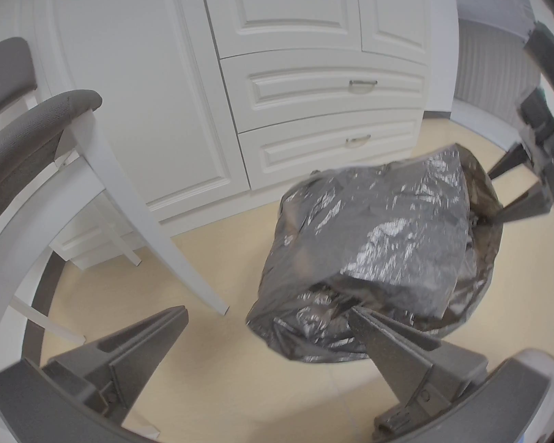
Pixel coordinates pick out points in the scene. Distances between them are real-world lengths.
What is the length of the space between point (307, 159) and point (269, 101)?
0.217 m

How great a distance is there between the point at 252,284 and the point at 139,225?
311 millimetres

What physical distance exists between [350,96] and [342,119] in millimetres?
76

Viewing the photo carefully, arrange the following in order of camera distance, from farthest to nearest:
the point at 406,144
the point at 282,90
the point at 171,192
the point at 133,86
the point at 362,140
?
the point at 406,144, the point at 362,140, the point at 171,192, the point at 282,90, the point at 133,86

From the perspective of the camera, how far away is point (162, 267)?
47.4cm

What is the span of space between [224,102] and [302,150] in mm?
260

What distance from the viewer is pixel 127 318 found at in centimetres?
35.6

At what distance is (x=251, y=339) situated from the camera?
326 millimetres

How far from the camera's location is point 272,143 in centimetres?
46.7

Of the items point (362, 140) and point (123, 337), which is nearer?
point (123, 337)

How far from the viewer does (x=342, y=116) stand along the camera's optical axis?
47.6cm

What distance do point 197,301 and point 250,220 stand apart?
0.956ft

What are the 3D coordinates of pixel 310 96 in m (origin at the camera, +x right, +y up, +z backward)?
(0.091, 0.332, -0.410)

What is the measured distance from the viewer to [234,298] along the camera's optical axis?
39.4 centimetres

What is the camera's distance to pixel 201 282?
0.277m

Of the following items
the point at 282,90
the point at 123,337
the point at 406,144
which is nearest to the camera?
the point at 123,337

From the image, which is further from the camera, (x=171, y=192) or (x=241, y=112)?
(x=171, y=192)

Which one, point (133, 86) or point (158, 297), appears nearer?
point (133, 86)

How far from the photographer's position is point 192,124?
36.0cm

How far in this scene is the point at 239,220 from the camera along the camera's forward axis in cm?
57.4

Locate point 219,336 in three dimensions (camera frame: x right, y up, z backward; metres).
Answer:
(-0.123, -0.251, -0.331)

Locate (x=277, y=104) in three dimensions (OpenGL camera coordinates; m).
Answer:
(0.003, 0.295, -0.398)

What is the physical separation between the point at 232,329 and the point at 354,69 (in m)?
0.740
